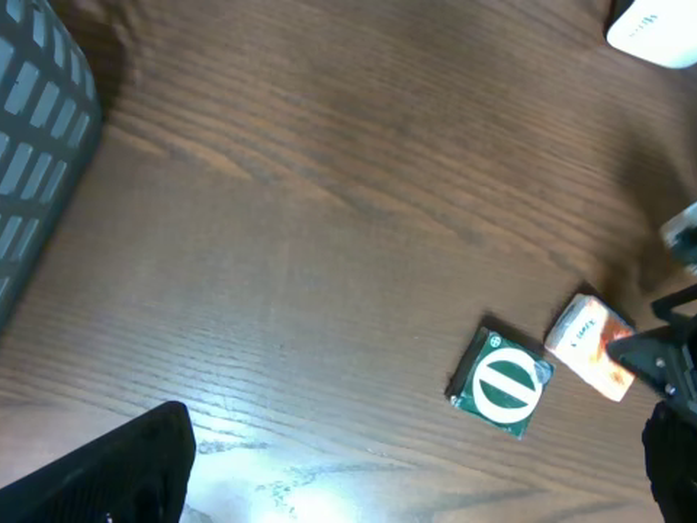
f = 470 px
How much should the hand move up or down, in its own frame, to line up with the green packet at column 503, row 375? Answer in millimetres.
It's 160 millimetres down in the gripper's frame.

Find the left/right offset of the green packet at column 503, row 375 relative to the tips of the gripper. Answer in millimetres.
Roughly 66 millimetres to the right.

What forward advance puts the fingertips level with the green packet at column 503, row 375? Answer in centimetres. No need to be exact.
Still 21 centimetres.

